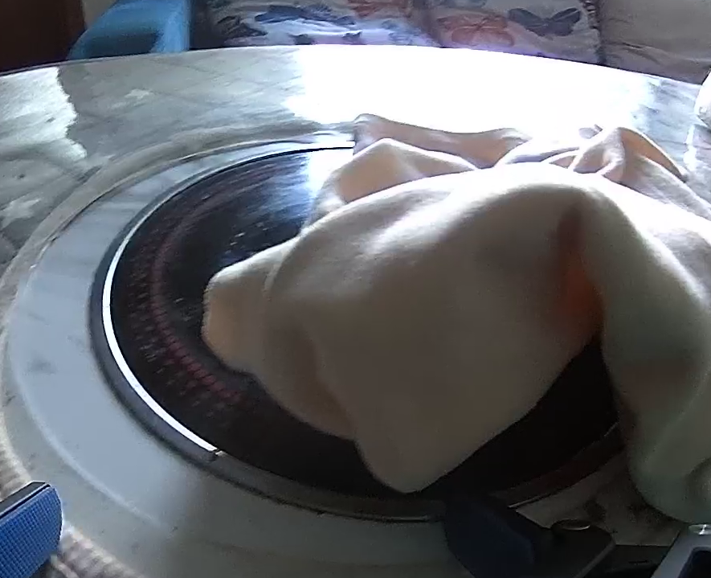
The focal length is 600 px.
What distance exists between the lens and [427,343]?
128 millimetres

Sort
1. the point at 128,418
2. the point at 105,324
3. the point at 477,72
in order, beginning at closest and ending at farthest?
the point at 128,418
the point at 105,324
the point at 477,72

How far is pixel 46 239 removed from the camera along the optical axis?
24.9 centimetres

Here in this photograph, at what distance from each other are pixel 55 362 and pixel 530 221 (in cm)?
16.4

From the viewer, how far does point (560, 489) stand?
0.16 metres

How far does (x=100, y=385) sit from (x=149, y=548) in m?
0.07

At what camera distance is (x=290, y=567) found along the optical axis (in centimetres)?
13.7

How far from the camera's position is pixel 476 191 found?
0.13m

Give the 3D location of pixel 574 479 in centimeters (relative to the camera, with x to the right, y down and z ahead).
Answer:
(6.7, 5.4, 16.3)

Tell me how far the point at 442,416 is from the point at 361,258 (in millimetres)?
40

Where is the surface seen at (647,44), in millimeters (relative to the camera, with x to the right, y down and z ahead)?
(1011, -827, 1722)

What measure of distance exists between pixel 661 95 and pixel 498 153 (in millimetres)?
294

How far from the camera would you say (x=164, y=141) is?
13.07 inches

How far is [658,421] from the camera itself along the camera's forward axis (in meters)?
0.14

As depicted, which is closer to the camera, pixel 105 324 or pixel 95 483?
pixel 95 483

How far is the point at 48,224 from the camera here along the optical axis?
25.8 cm

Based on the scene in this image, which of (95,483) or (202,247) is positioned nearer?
(95,483)

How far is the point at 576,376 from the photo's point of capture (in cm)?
19.2

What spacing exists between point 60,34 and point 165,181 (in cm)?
191.2

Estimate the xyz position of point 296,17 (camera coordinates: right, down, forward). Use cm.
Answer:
(-13.6, -73.8, 149.7)

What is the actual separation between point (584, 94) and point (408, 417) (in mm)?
418

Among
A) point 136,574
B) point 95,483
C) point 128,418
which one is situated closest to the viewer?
point 136,574
